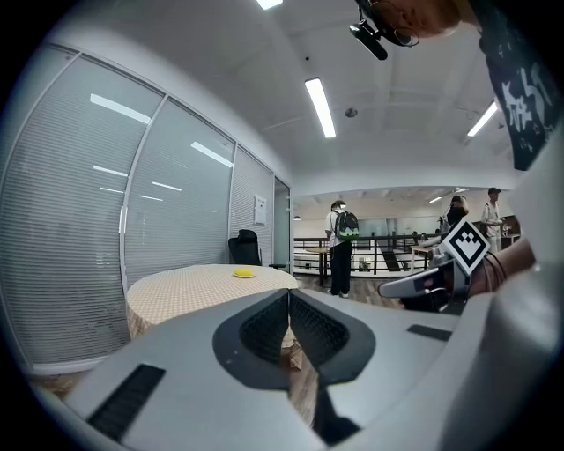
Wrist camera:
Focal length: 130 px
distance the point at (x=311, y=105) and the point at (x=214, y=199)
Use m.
The real-world distance between the point at (x=311, y=105) and the point at (x=214, y=199) is approximately 2.42 metres.
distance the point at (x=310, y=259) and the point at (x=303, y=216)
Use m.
The real-world distance between the point at (x=310, y=259) and the point at (x=303, y=216) is approximately 1.30 metres.
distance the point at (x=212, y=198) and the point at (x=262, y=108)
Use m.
The real-world distance between the point at (x=212, y=198) and the point at (x=262, y=108) is approximately 2.16 metres.
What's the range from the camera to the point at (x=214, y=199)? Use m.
The camera sees the point at (x=214, y=199) at a depth of 1.41 metres.
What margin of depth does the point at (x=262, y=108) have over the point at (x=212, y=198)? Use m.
Seen from the camera, the point at (x=262, y=108) lies further off than the point at (x=212, y=198) by about 0.73 metres.
